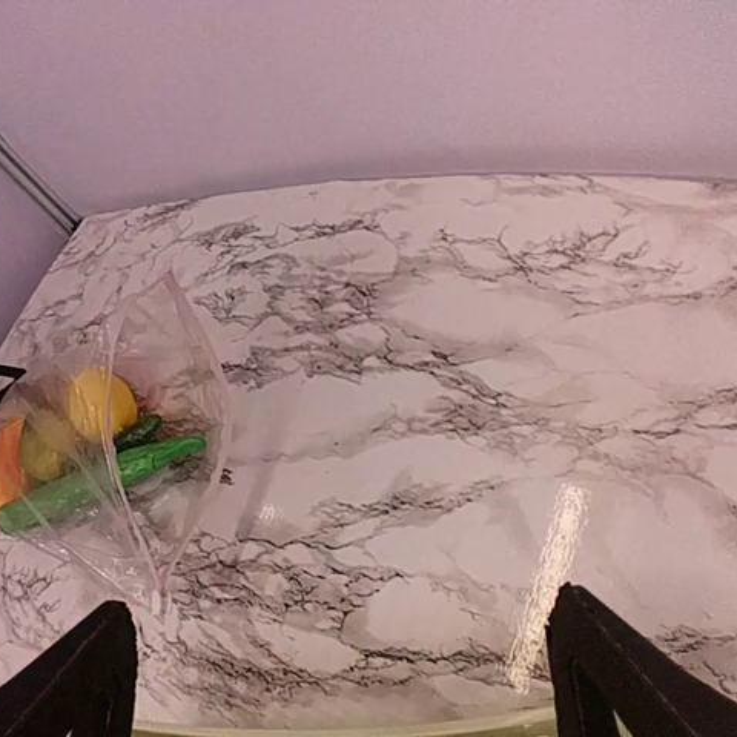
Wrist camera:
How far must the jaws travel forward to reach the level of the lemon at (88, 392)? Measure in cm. 31.9 centimeters.
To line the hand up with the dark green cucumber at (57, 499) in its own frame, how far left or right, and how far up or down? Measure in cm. Left by 24.4 centimeters, down by 20.2 centimeters.
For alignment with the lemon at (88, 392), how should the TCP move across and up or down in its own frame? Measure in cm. Left by 21.6 centimeters, down by 12.5 centimeters.
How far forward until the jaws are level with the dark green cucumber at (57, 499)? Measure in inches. 10.3 inches.
